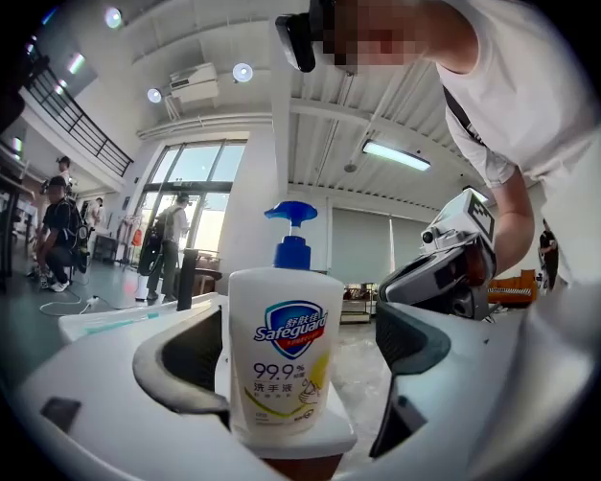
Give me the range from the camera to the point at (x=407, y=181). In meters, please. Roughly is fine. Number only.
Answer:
2.8
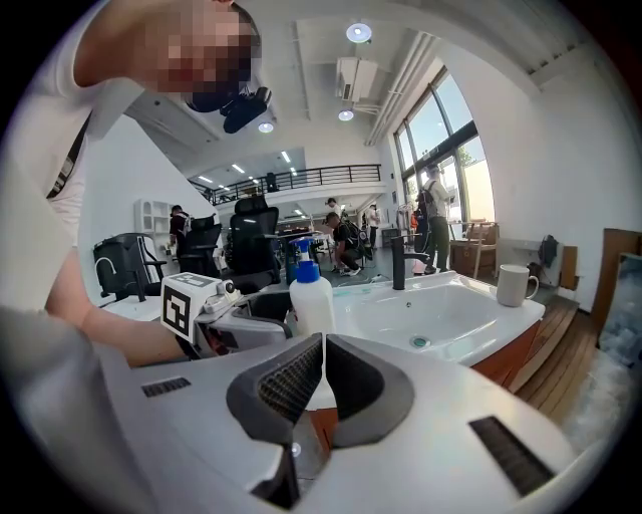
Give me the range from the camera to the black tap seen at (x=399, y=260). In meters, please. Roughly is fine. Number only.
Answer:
0.5
